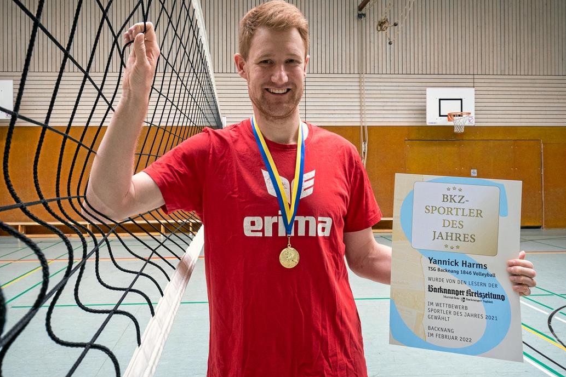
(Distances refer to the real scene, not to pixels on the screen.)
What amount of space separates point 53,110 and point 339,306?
10657 mm

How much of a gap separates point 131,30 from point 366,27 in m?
10.1

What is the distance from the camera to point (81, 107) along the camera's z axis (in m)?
9.89

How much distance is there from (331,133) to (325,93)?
8914 mm

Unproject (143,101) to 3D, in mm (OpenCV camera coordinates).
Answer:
(-339, -211, 964)

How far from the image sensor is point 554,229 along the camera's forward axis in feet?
33.7

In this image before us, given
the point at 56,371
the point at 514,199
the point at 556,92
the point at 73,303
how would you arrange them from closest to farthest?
1. the point at 514,199
2. the point at 56,371
3. the point at 73,303
4. the point at 556,92

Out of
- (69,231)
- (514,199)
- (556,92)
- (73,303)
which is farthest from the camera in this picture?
(556,92)

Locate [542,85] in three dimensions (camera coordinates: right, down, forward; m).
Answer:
(6.91, -2.75, 10.39)

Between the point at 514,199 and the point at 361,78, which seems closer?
the point at 514,199

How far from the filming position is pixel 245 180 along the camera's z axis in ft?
4.24

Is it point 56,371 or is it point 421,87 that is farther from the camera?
point 421,87

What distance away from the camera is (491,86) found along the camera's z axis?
10.3 m

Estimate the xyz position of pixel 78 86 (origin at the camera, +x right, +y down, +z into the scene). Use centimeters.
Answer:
(-504, -252, 981)

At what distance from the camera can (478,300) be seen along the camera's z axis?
123 centimetres

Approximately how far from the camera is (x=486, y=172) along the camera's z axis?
10.3 meters

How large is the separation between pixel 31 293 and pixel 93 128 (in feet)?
18.7

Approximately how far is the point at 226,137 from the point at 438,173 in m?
9.81

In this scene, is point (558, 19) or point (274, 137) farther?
point (558, 19)

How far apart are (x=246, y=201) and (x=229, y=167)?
0.13 meters

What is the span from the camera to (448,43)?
10.2 metres

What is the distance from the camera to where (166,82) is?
9.19m

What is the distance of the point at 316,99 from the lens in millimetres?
10111
